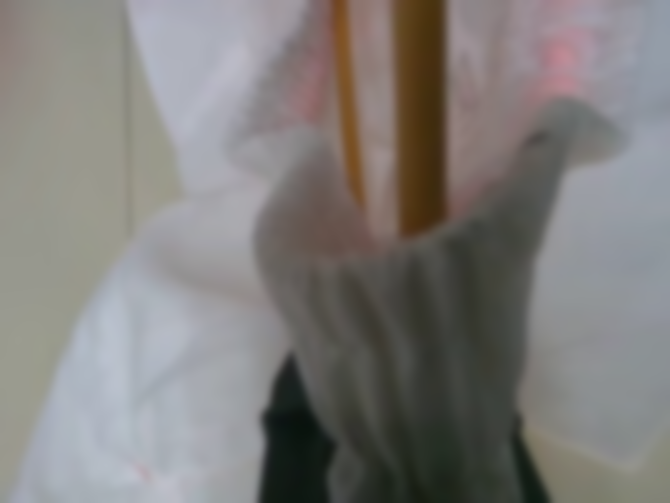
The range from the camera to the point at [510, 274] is eight centimetres.
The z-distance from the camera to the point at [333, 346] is seven centimetres.
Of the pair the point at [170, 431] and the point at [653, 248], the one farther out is the point at [170, 431].
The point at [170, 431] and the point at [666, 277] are twenty-one centimetres apart.
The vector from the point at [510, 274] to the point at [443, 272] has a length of two centimetres.
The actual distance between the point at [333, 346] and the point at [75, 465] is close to twenty-three centimetres.
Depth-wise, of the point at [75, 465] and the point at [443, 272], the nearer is the point at [443, 272].
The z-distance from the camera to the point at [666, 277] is thirteen centimetres.
